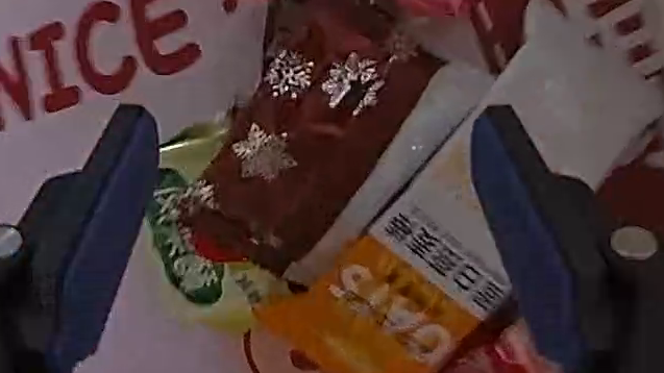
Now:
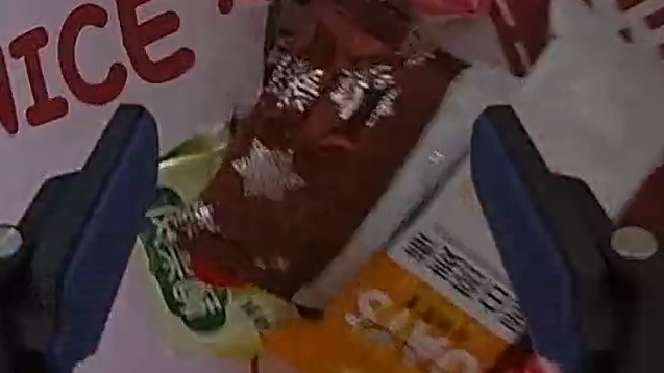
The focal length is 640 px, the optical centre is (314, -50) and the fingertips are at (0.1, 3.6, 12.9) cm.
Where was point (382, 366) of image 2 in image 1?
[362, 335]
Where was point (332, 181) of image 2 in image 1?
[322, 167]
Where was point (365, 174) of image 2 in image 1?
[352, 161]
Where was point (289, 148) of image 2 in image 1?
[284, 133]
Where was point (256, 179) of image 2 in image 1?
[254, 161]
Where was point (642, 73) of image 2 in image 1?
[611, 75]
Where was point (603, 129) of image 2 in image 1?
[573, 127]
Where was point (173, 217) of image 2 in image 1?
[177, 195]
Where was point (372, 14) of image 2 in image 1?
[361, 15]
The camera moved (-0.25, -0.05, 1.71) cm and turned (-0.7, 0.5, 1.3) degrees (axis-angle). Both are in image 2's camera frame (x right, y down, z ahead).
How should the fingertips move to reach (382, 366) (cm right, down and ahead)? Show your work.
In image 1: (362, 335)
Lens distortion: too large to triangulate
Depth by eye ≈ 13.3 cm
Right of the camera ≈ 1.7 cm
Down from the camera ≈ 10.3 cm
From the fingertips = (right, down, depth) - fingertips = (1.7, 10.3, 13.3) - (0.1, 3.6, 12.9) = (1.6, 6.7, 0.4) cm
If I closed now, would that point be between the fingertips? no
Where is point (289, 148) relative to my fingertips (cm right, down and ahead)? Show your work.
In image 1: (284, 133)
Lens distortion: small
Corrected for the turn = (284, 133) rotated by (0.7, -0.5, -1.3) degrees = (283, 125)
Parallax in y = 125 - 148 = -23 px
Pixels from centre = 125 - (-50) = 175 px
Depth = (focal length * move down - pixels from centre * move ahead) / parallax = (640 * (-0.05) - 175 * 1.71) / (-23) = (-32 - 299.25) / (-23) = -331.25 / (-23) = 14.4 cm
Right of the camera = (x - centre x) * depth / focal length = (289 - 314) * 14.4 / 640 = -0.6 cm
Down from the camera = (y - centre y) * depth / focal length = (148 - (-50)) * 14.4 / 640 = 4.5 cm
From the fingertips = (right, down, depth) - fingertips = (-0.6, 4.5, 14.4) - (0.1, 3.6, 12.9) = (-0.7, 0.9, 1.5) cm
If I closed now, would that point be between the fingertips? maybe
